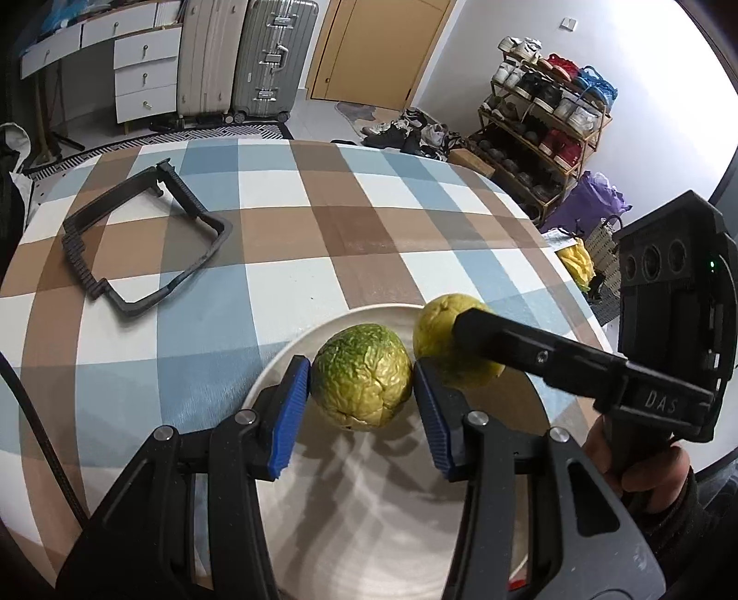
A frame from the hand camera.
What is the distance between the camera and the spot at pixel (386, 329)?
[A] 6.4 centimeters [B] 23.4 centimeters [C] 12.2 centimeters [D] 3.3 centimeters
[C]
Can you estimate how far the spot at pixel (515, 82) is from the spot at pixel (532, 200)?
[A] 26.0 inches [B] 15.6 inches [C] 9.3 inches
[A]
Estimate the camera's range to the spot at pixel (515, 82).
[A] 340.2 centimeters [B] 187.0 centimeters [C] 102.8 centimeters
[C]
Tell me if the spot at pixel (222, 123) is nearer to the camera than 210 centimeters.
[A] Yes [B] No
[A]
